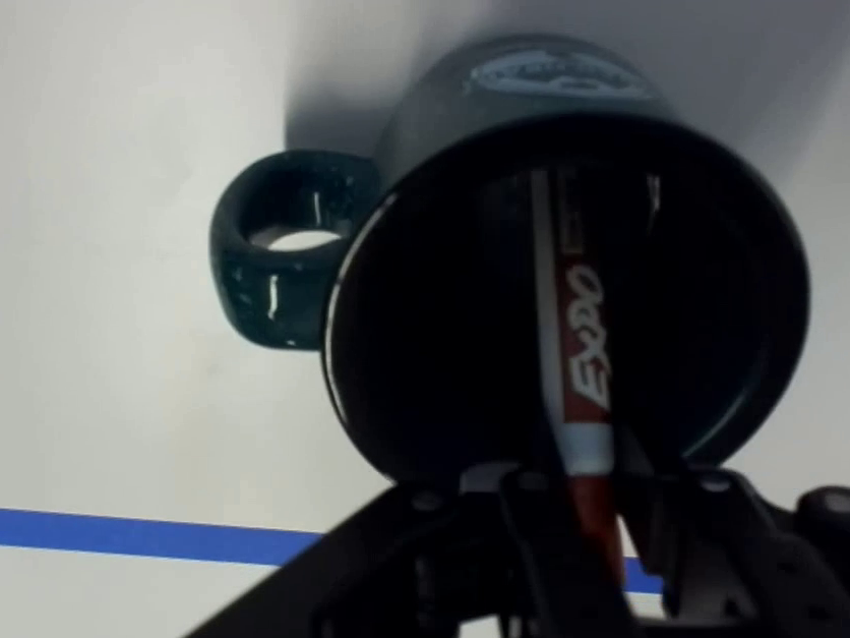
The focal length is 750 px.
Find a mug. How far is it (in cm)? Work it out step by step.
Position in the image: (387, 311)
Opposite edges: (213, 271), (798, 239)
Apparent size = √((798 - 213)² + (271 - 239)²) = 586 px
True size ≈ 12.2 cm
Depth = focal length · true size / apparent size = 750 · 12.2 / 586 = 15.6 cm
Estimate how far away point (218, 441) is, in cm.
29.4
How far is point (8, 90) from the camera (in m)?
0.215
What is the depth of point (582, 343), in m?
0.167
